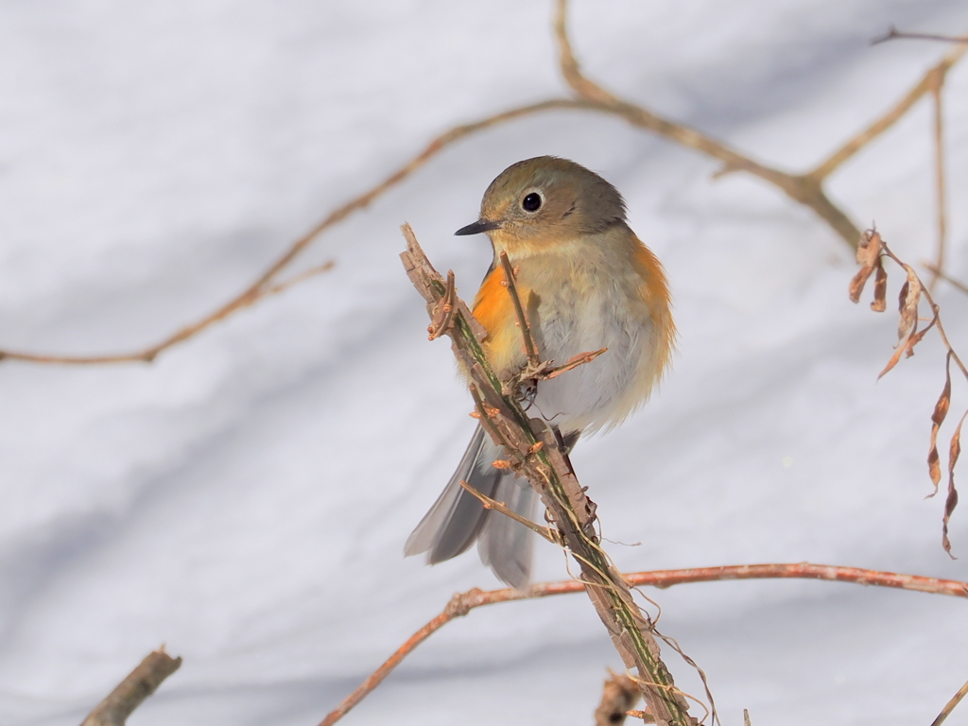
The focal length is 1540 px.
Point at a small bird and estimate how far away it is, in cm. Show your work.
Location: (564, 324)
Edges: (492, 568), (599, 176)
Apparent size = √((599 - 492)² + (568 - 176)²) = 406 px
True size ≈ 11.0 cm
Distance = focal length × true size / apparent size = 1540 × 11.0 / 406 = 41.7 cm
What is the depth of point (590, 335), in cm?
39.6
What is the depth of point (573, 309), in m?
0.396
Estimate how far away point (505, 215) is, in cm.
42.2
